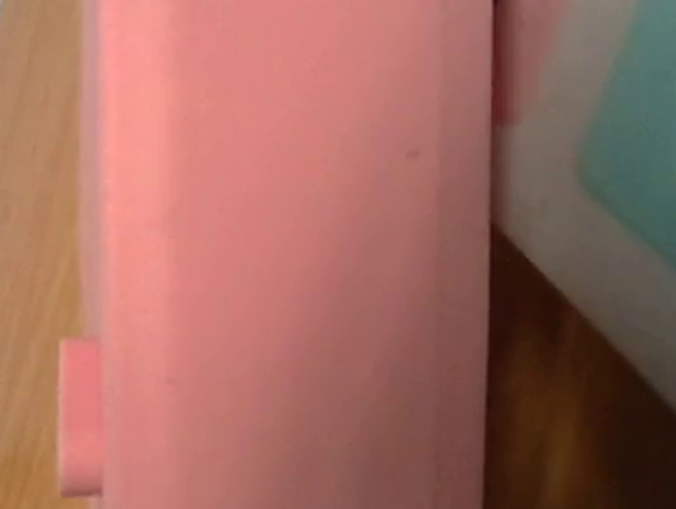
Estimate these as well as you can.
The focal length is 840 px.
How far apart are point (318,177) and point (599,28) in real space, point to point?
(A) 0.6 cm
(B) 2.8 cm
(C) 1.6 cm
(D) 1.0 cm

(B)

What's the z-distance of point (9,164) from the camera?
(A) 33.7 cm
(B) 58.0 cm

(A)

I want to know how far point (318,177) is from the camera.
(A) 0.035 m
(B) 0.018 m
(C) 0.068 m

(C)

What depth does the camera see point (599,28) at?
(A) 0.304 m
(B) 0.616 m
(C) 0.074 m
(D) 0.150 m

(C)

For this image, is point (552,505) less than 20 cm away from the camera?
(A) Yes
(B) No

(A)

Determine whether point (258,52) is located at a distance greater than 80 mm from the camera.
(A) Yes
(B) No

(B)

